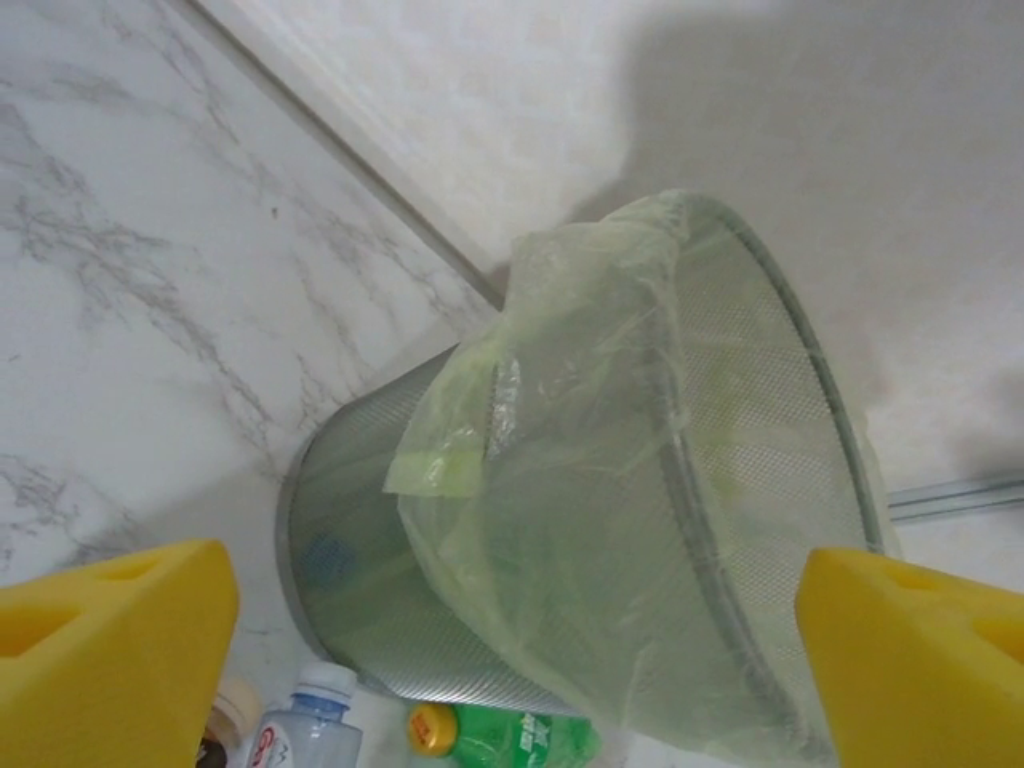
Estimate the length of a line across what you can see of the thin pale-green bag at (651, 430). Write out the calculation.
True size ≈ 23.4 cm
Endpoints: (591, 718), (701, 195)
Apparent size = √((701 - 591)² + (718 - 195)²) = 534 px
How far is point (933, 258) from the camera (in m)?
0.538
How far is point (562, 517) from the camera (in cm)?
21.5
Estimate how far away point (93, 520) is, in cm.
31.5
